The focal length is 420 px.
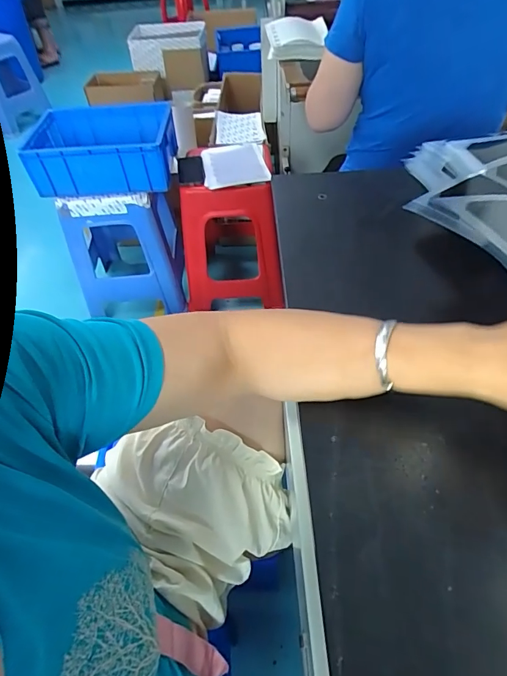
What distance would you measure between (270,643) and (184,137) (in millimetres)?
1662

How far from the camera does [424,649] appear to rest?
25.8cm

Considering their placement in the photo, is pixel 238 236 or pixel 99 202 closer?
pixel 99 202

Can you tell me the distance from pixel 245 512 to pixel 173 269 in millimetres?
1091

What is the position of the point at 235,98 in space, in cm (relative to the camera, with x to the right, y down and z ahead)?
(-8.1, -107.4, 188.4)

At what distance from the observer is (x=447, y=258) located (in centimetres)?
52.9

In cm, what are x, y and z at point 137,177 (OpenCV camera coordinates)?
(-32.2, -44.4, 116.3)

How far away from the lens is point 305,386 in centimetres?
35.8

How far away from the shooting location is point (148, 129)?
1252 mm

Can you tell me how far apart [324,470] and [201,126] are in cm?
180.8

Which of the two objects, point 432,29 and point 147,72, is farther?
point 147,72

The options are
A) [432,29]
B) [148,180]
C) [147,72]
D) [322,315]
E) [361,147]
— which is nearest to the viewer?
[322,315]

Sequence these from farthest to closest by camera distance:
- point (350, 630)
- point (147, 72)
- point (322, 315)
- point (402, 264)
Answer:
point (147, 72) > point (402, 264) > point (322, 315) > point (350, 630)

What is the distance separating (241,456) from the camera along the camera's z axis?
0.48 metres

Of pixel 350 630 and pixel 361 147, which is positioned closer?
pixel 350 630

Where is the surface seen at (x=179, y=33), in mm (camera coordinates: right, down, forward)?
(-382, -1564, 2159)

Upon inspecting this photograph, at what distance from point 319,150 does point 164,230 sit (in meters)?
0.55

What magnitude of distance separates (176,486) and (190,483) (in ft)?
0.06

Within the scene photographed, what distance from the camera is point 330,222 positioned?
22.53 inches

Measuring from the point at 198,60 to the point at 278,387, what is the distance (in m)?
2.38

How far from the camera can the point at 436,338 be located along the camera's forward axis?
326 millimetres

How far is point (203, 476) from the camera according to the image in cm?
45.7

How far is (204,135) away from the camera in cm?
181.0
